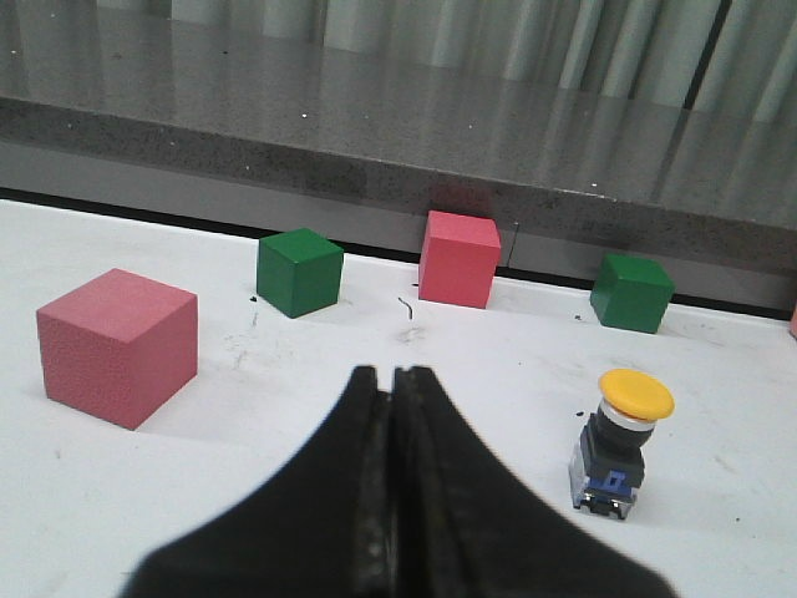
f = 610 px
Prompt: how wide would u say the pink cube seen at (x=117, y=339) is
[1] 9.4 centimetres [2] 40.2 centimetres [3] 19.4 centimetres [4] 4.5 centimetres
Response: [1]

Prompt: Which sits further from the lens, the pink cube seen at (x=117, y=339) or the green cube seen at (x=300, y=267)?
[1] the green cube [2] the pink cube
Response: [1]

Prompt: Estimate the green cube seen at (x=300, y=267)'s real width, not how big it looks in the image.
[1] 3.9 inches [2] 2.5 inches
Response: [2]

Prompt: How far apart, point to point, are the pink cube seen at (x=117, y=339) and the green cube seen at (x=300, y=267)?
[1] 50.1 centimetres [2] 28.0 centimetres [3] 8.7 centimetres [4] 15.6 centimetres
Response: [4]

